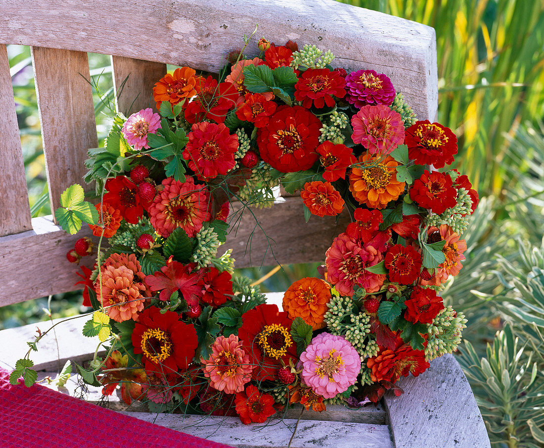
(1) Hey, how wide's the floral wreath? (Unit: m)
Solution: 0.47m wide.
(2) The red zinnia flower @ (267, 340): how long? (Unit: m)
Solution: Looks like 0.07m.
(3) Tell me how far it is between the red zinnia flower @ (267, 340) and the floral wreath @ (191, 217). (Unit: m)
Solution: roughly 0.14m
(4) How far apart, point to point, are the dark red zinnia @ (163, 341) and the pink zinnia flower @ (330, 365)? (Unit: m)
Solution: It comes to 0.16m.
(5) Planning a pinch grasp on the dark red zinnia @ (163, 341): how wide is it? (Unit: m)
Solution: Maybe 0.07m.
